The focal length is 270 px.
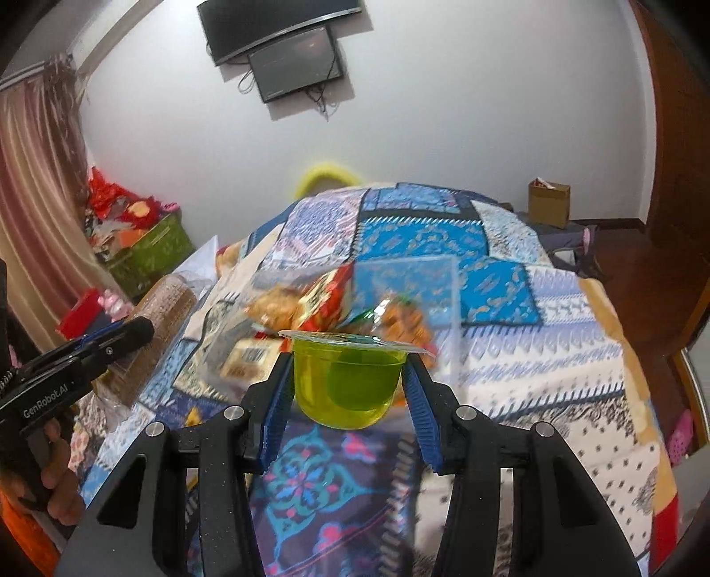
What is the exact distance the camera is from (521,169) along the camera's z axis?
108.8 cm

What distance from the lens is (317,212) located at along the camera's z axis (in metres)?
0.539

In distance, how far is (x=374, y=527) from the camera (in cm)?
14.8

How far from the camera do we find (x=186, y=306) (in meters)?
0.183

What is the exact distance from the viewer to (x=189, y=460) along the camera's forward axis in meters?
0.061

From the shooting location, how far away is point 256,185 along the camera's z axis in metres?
1.351

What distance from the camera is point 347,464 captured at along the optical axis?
205 millimetres

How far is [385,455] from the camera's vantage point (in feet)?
0.670

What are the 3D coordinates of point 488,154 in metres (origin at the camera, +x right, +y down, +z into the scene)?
(0.686, -0.681, 1.080)

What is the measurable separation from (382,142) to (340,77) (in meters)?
0.377

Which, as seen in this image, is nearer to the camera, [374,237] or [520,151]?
[374,237]

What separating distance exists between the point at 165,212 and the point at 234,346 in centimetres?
160.0

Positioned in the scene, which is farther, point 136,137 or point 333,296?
point 136,137

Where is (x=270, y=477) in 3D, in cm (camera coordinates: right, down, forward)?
(-7.2, 17.1, 20.8)

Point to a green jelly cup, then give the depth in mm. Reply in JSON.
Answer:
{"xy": [346, 382], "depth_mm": 108}

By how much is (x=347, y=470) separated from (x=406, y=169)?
129.8 cm

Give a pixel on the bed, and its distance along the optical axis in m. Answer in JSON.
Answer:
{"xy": [510, 364], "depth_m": 0.224}

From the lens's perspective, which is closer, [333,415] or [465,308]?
[333,415]

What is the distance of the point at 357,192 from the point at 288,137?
85.1cm
